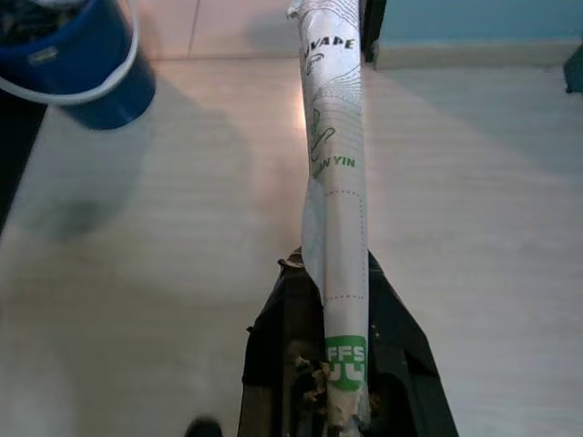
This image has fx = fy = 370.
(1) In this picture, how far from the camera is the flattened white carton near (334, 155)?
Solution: 6.9 cm
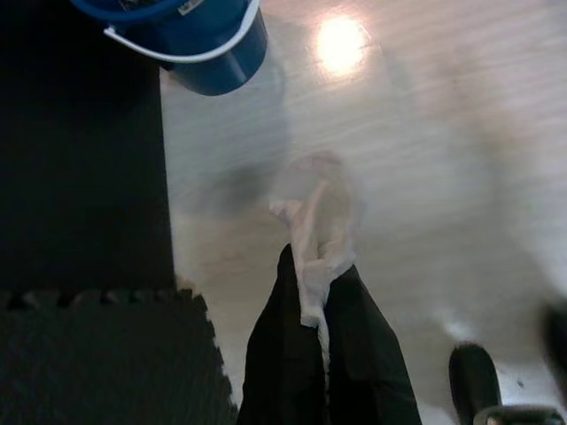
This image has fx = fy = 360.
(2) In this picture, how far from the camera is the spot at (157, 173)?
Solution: 72.0 cm
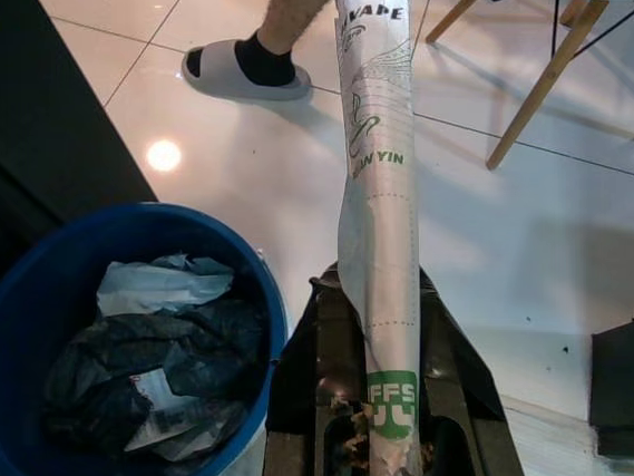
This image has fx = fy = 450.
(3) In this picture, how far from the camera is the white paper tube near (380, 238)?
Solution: 6.7 cm
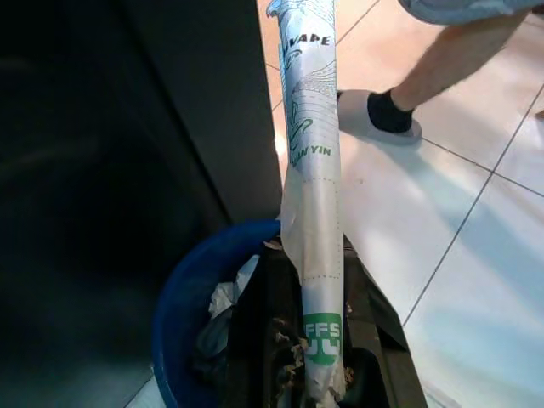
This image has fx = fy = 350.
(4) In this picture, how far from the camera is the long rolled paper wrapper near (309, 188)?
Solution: 6.7 cm
